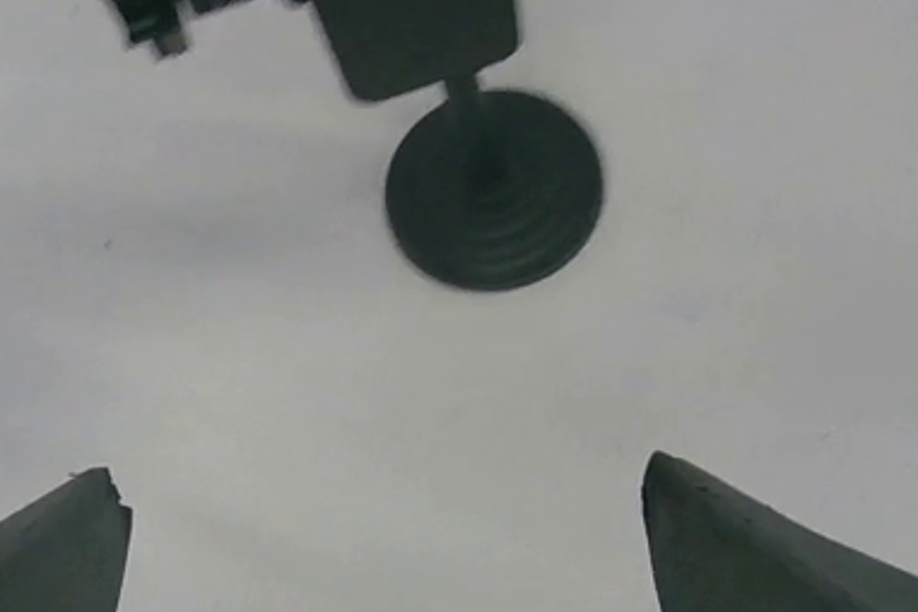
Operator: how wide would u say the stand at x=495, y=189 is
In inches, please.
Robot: 4.3in
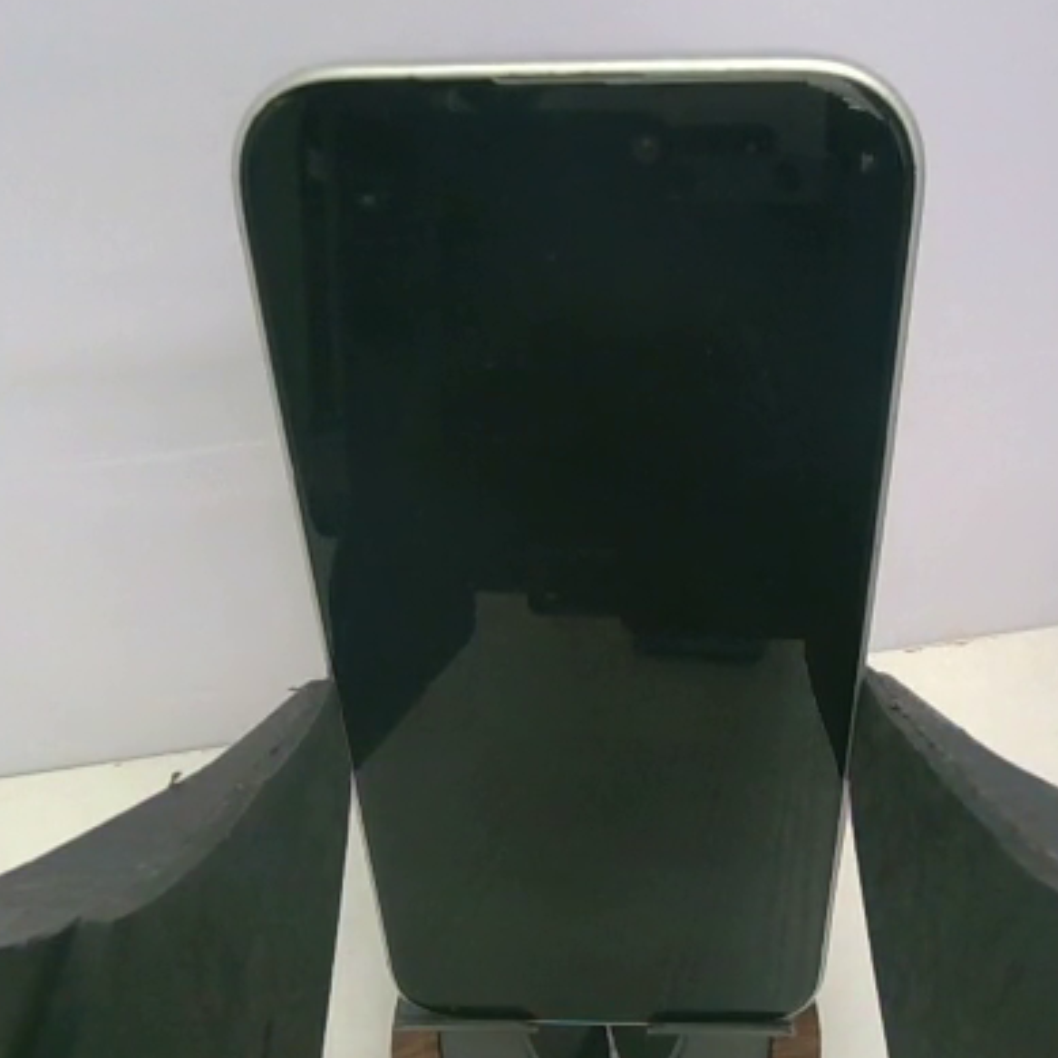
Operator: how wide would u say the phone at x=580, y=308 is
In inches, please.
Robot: 2.5in
